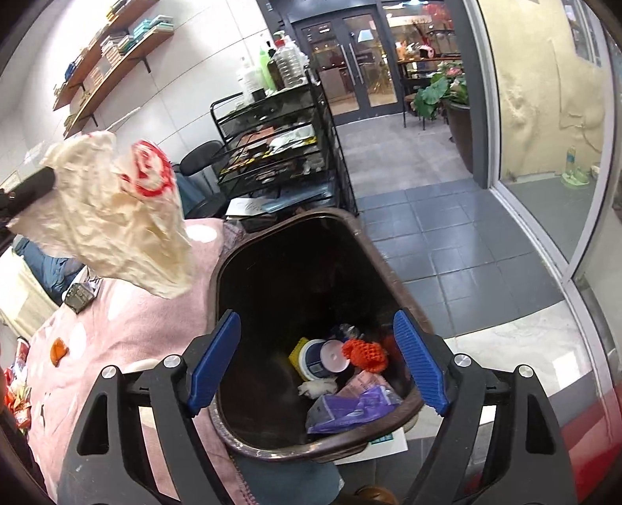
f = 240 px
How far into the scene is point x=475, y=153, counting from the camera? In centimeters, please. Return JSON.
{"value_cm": 114.7}

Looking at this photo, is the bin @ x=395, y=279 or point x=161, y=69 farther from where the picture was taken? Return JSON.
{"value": "point x=161, y=69"}

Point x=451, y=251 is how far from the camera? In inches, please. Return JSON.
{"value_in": 39.0}

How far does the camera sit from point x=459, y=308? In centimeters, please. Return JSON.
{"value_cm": 78.3}

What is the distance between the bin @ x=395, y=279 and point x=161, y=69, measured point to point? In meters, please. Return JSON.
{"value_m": 1.566}

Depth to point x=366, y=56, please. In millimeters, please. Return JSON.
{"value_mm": 2930}

